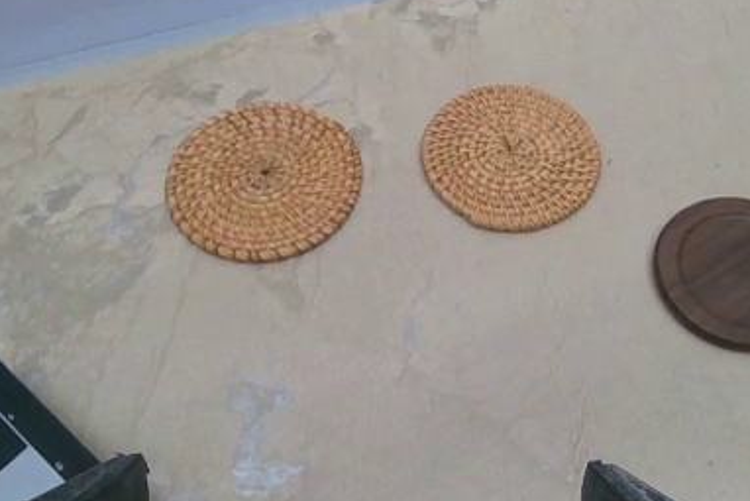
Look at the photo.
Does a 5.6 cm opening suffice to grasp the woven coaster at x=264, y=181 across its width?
No
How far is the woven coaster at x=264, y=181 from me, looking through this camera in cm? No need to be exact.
42
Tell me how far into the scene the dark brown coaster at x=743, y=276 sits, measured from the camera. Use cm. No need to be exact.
39
